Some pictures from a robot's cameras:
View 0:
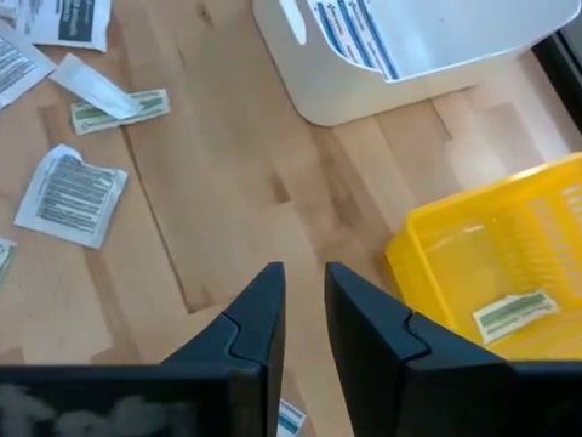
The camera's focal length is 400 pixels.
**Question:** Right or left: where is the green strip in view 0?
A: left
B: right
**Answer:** B

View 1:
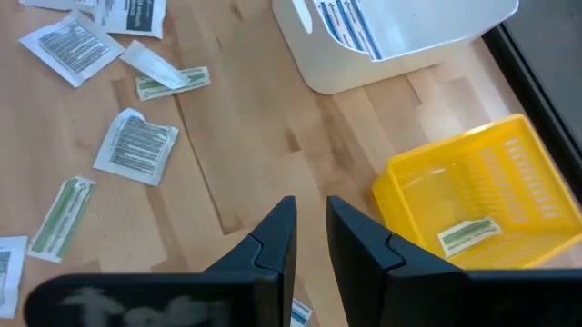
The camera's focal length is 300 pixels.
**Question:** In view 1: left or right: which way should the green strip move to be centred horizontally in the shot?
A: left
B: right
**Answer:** A

